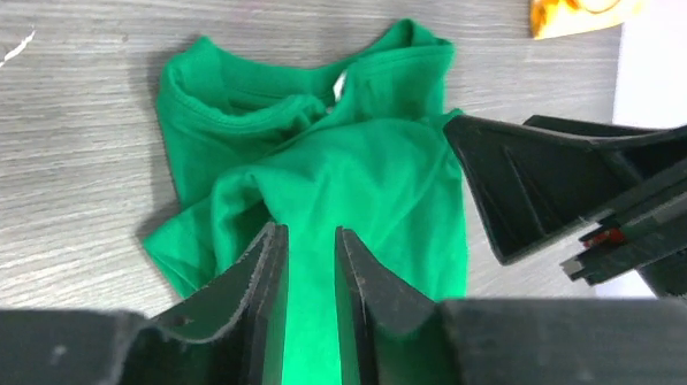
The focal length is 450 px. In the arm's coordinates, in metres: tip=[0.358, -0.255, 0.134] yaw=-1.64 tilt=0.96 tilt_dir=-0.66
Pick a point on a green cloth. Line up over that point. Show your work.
Green cloth: at (264, 145)
Where the gripper would land: (181, 194)
Gap right in the picture ≈ 0.040 m
Gap up in the picture ≈ 0.024 m
Picture right, in the arm's axes = (cos(yaw), sin(yaw)) = (cos(-1.64), sin(-1.64)) = (-0.069, -0.998)
Picture up, in the arm's axes = (-sin(yaw), cos(yaw)) = (0.998, -0.069)
Move = gap right · picture right + gap up · picture up = 0.040 · (-0.069, -0.998) + 0.024 · (0.998, -0.069) = (0.021, -0.042) m
New position = tip + move = (0.358, -0.255) + (0.021, -0.042) = (0.379, -0.297) m
Distance to move = √(0.021² + (-0.042)²) = 0.047 m
Already lined up (within 0.02 m)? 0.047 ≥ 0.02, so no
